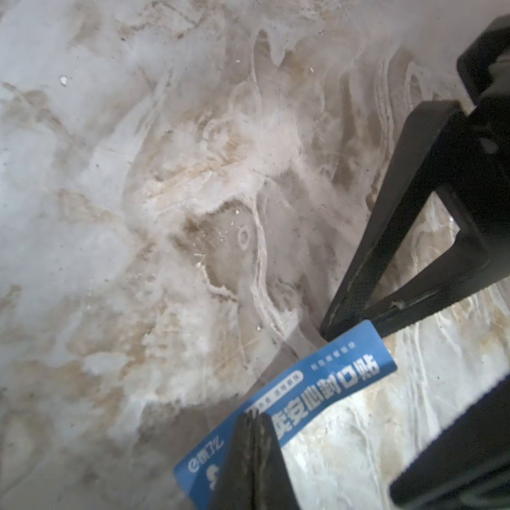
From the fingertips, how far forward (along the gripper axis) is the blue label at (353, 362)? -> Approx. 0.008 metres.
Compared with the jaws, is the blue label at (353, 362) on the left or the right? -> The answer is right.
